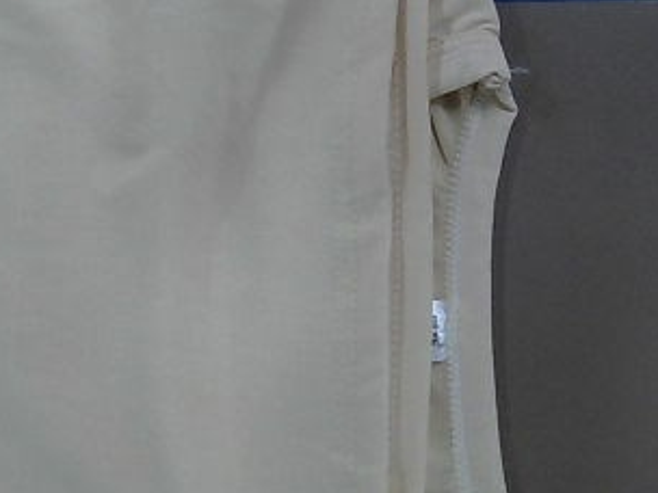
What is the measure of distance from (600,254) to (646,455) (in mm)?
66

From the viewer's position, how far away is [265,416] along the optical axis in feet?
1.10

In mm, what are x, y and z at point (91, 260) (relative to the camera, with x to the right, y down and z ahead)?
(-80, 5, 357)

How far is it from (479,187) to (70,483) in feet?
0.57

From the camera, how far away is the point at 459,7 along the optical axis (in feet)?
1.06

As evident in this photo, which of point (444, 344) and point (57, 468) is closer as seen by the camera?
point (444, 344)

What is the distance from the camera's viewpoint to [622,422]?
312 mm

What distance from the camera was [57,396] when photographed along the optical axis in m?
0.36

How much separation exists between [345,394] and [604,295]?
0.300 ft

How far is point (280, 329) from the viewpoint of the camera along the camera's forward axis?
337 mm

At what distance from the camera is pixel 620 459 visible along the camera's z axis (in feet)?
1.02

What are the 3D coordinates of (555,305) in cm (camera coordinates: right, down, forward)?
(7.3, 1.9, 31.9)

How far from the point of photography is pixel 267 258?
33.9 centimetres

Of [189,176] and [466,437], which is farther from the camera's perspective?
[189,176]

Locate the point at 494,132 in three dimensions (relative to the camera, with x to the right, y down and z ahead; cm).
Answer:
(5.4, -3.7, 32.5)

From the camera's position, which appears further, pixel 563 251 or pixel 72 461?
pixel 72 461

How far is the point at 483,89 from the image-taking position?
32.3 cm

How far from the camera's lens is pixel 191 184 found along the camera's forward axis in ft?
1.14

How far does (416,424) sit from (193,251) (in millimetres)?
95

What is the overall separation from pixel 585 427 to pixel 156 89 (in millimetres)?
182

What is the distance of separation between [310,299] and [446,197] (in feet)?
0.19
